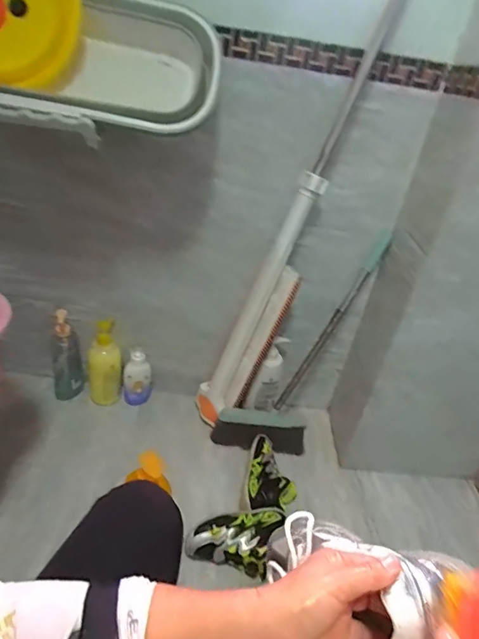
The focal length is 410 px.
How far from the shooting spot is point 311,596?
30.4cm

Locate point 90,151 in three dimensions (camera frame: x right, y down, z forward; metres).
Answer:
(-0.253, -0.285, 0.691)

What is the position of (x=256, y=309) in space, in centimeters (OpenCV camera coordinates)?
(4.2, -2.5, 98.7)

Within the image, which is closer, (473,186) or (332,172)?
(473,186)

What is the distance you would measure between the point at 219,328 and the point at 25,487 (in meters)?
0.601

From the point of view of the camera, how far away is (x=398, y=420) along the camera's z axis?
99.6 centimetres

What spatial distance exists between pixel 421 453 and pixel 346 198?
66.6 cm

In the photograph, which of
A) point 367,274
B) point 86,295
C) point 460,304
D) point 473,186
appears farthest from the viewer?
point 86,295

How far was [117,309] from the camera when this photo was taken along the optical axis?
111.4 cm

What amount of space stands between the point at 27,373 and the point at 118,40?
936mm

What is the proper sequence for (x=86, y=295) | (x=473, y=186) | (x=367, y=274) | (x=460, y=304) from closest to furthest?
(x=473, y=186)
(x=460, y=304)
(x=367, y=274)
(x=86, y=295)

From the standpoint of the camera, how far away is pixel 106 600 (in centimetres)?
29.7

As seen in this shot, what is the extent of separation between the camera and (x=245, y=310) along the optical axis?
103.1 cm

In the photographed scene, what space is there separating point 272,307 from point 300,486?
479 millimetres

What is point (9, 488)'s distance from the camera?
0.881 meters

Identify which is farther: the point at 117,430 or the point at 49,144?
the point at 117,430

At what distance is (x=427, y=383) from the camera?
36.50 inches

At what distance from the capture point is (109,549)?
18.93 inches

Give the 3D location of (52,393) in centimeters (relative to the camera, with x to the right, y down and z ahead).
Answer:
(-50.3, 19.8, 109.5)

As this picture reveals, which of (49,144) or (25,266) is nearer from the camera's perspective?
(49,144)

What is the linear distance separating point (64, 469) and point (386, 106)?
1.042m

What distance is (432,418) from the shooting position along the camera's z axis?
0.982 meters

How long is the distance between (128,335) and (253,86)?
0.701 metres
